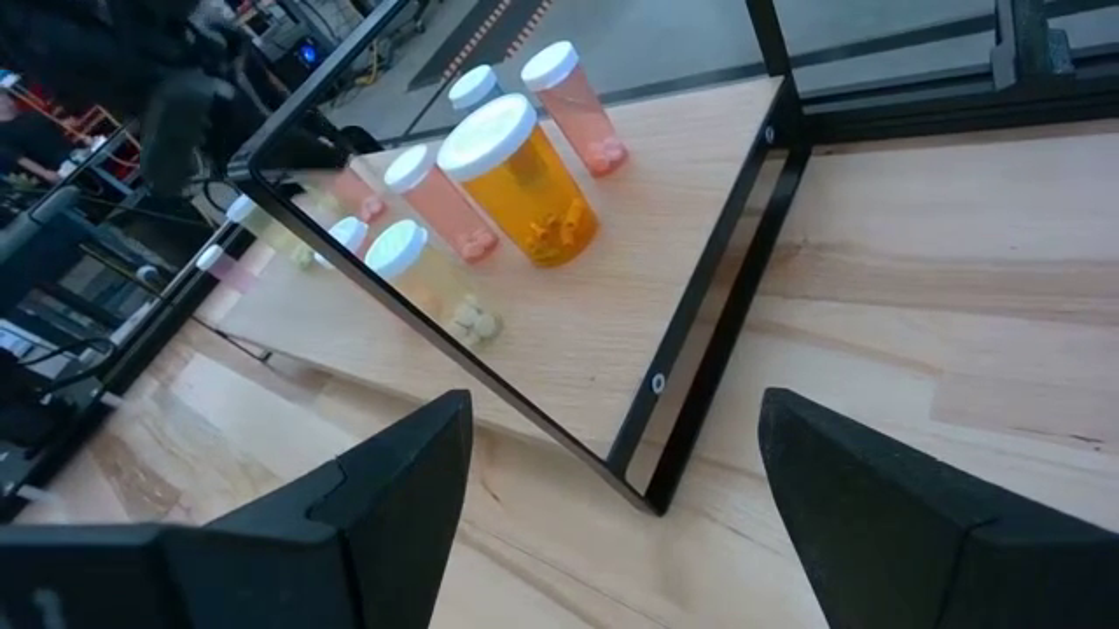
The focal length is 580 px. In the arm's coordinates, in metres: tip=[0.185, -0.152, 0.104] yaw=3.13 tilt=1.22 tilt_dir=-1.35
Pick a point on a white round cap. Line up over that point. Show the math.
White round cap: pixel (476, 84)
Where the gripper would land: (788, 600)
Offset right in the picture ≈ -0.048 m
Offset up in the picture ≈ 0.188 m
Picture right, in the arm's axes = (cos(yaw), sin(yaw)) = (cos(3.13), sin(3.13)) = (-1.000, 0.012)
Picture up, in the arm's axes = (-sin(yaw), cos(yaw)) = (-0.012, -1.000)
Move = offset right × picture right + offset up × picture up = -0.048 × (-1.000, 0.012) + 0.188 × (-0.012, -1.000) = (0.046, -0.189) m
Goal = tip + move = (0.185, -0.152) + (0.046, -0.189) = (0.231, -0.341) m
Length of the move = √(0.046² + (-0.189)²) = 0.195 m
Lined up before moving (within 0.02 m)? 0.195 ≥ 0.02, so no
